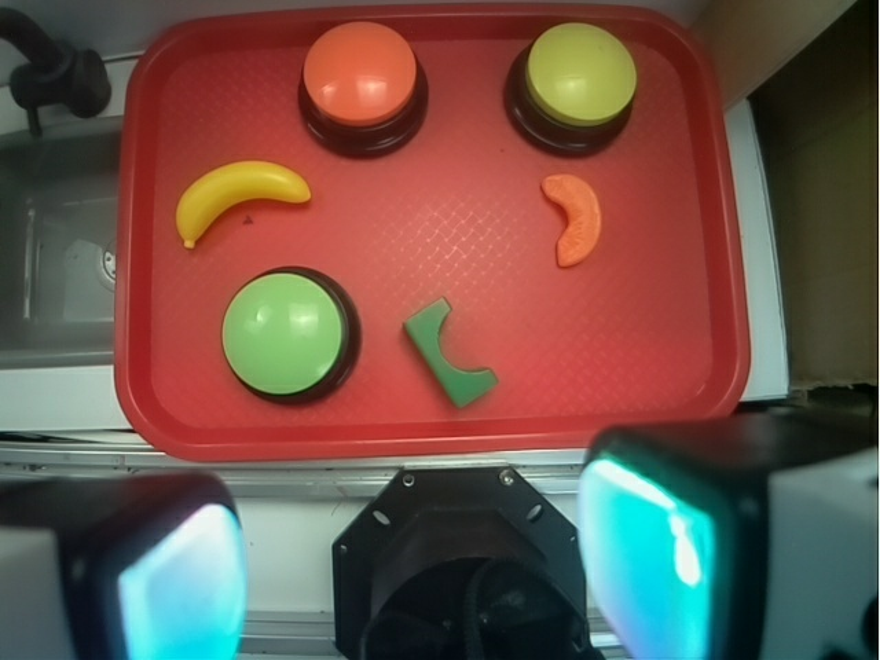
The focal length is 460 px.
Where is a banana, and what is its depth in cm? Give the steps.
Position in the image: (237, 194)
Edge pixels: (176, 219), (294, 172)
Size in pixels = sqrt((294 - 176)^2 + (219 - 172)^2) = 127 px
Physical size ≈ 7.9 cm
Depth = focal length * physical size / size in pixels = 460 * 7.9 / 127 = 28.6 cm
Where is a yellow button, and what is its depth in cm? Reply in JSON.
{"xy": [579, 77], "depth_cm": 27.4}
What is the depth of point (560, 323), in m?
0.295
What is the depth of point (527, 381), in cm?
29.2
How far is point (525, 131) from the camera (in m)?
0.297
